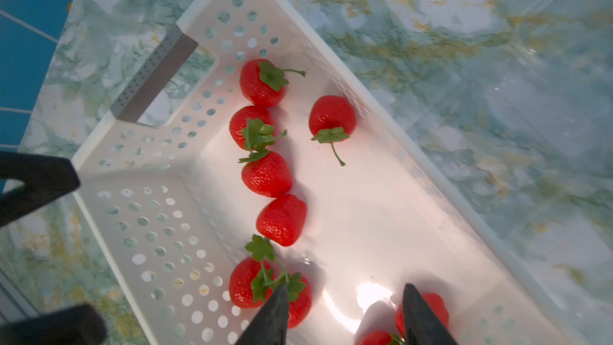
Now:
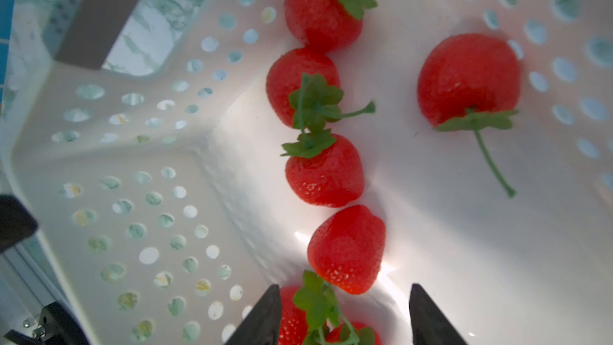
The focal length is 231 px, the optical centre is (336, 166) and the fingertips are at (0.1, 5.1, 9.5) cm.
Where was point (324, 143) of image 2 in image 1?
[262, 154]
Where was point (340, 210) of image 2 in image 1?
[276, 199]
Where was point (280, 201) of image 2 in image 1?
[239, 203]
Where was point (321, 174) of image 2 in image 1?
[260, 173]
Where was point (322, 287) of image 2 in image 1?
[264, 241]
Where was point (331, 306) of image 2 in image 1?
[269, 253]
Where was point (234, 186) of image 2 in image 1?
[209, 196]
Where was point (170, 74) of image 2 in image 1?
[172, 124]
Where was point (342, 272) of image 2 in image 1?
[276, 231]
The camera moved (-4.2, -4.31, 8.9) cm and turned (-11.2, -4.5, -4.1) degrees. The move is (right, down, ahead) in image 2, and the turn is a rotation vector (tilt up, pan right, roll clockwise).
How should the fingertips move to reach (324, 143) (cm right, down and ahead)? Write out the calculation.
Match in image 1: (262, 154)
Lens distortion: small
Without the rotation = (262, 154) rotated by (11.2, 4.5, 4.1) degrees = (282, 104)
Disparity in x = 282 - 324 = -42 px
Pixels from centre = 282 - 336 = -54 px
Depth = (focal length * move right - pixels from centre * move ahead) / disparity = (231 * (-4.2) - (-54) * 8.9) / (-42) = (-970.2 - (-480.6)) / (-42) = -489.6 / (-42) = 11.7 cm
Right of the camera = (x - centre x) * depth / focal length = (324 - 336) * 11.7 / 231 = -0.6 cm
Down from the camera = (y - centre y) * depth / focal length = (143 - 166) * 11.7 / 231 = -1.2 cm
Offset = (right, down, depth) - fingertips = (-0.6, -1.2, 11.7) - (0.1, 5.1, 9.5) = (-0.7, -6.3, 2.2) cm
Would the fingertips close on that exact spot? no
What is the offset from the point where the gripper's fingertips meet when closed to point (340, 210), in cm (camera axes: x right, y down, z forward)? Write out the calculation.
Match in image 1: (276, 199)
Lens distortion: small
Without the rotation = (276, 199) rotated by (11.2, 4.5, 4.1) degrees = (295, 150)
Disparity in y = 150 - 210 = -60 px
Pixels from centre = 150 - 166 = -16 px
Depth = (focal length * move down - pixels from centre * move ahead) / disparity = (231 * (-4.31) - (-16) * 8.9) / (-60) = (-995.61 - (-142.4)) / (-60) = -853.21 / (-60) = 14.2 cm
Right of the camera: about 0.2 cm
Down from the camera: about 2.5 cm
Offset = (right, down, depth) - fingertips = (0.2, 2.5, 14.2) - (0.1, 5.1, 9.5) = (0.1, -2.6, 4.7) cm
Would the fingertips close on that exact spot? no
